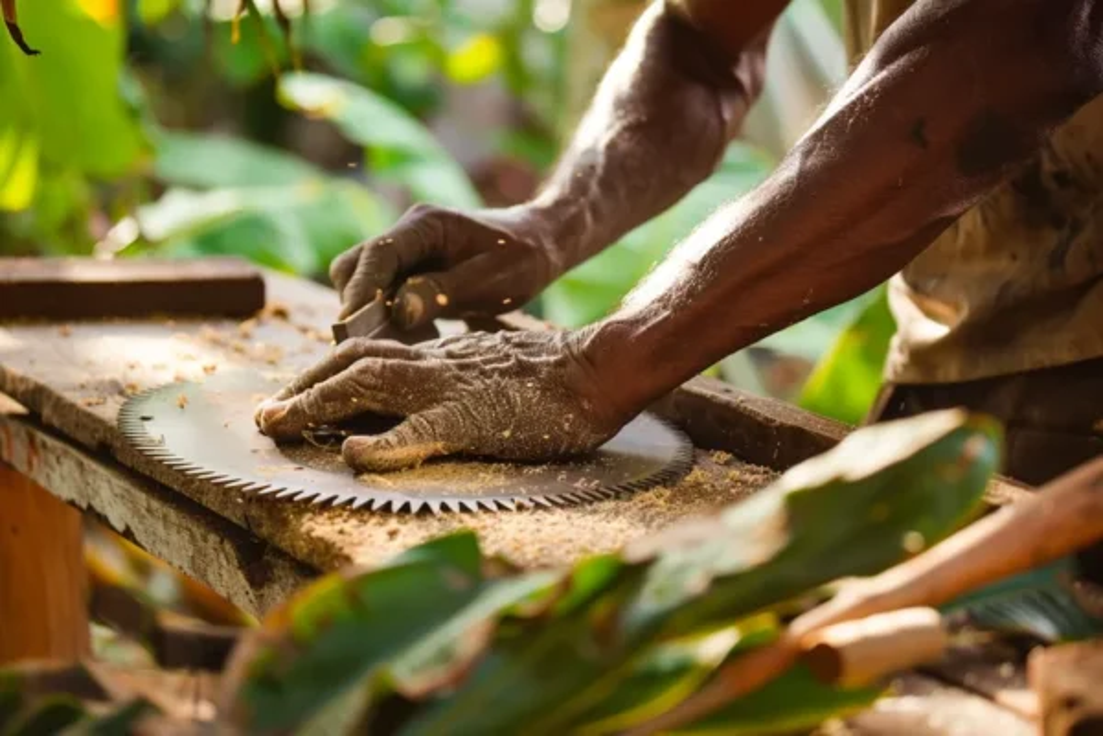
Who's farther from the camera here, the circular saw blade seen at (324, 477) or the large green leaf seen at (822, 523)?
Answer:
the circular saw blade
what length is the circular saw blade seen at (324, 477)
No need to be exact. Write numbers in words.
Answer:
three hundred millimetres
